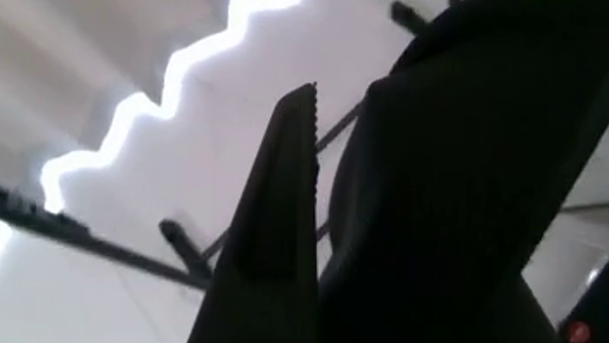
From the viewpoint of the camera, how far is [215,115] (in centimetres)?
126.1

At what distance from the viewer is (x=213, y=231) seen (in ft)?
3.853

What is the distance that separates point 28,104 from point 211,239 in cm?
45.5

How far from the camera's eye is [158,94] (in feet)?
4.167

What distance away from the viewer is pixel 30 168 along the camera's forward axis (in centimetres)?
123.6

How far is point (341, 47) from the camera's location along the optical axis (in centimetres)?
124.3

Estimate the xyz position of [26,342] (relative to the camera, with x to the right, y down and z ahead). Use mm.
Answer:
(-577, 353, 1175)

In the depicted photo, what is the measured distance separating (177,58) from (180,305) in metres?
0.550

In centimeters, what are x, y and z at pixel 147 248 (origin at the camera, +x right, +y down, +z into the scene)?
(-33.2, 16.1, 119.1)

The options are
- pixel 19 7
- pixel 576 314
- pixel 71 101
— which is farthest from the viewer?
pixel 71 101

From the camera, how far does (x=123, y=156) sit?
1.274 meters

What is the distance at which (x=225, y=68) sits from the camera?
51.21 inches

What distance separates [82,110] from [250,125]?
0.362m

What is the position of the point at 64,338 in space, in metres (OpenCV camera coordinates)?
(-0.492, 0.341, 1.161)

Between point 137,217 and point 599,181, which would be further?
point 137,217

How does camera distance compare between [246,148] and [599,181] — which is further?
[246,148]

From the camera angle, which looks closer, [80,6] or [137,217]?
[80,6]

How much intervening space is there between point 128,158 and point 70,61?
0.266 m

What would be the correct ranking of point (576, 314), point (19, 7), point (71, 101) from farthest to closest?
point (71, 101) > point (19, 7) > point (576, 314)

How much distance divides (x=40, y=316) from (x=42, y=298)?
1.39 inches

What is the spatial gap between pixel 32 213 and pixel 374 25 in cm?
85.2

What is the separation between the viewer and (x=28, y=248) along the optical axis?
1.247 m

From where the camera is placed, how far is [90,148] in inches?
49.44
